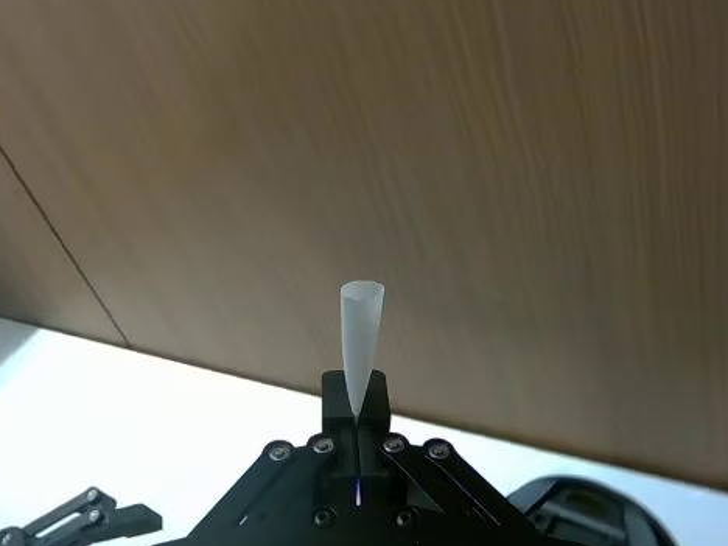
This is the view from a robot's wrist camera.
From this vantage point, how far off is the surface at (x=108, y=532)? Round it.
approx. 28 centimeters
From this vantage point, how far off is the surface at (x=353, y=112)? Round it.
approx. 34 centimeters
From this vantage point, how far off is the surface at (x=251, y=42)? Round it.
approx. 34 centimeters
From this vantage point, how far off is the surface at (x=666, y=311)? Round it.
approx. 33 centimeters
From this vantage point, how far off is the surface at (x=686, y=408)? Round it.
approx. 37 centimeters
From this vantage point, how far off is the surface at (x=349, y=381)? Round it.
approx. 16 centimeters
